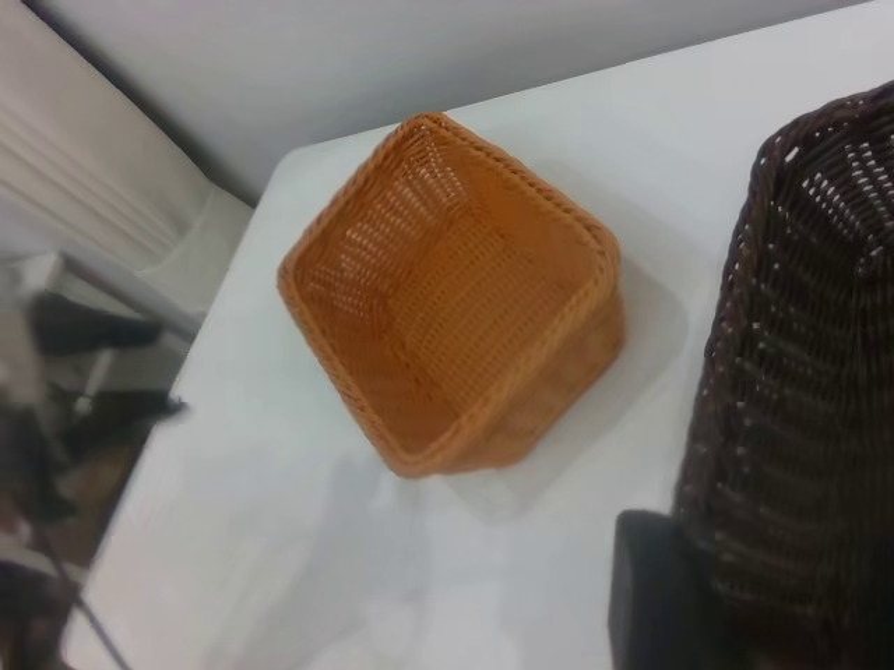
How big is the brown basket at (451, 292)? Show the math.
Real size: about 20.1 cm
Opposite edges: (353, 414), (553, 188)
Size in pixels = sqrt((553 - 353)^2 + (414 - 188)^2) = 302 px
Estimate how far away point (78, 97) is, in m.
1.099
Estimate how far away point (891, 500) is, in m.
0.398
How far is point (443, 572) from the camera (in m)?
0.573
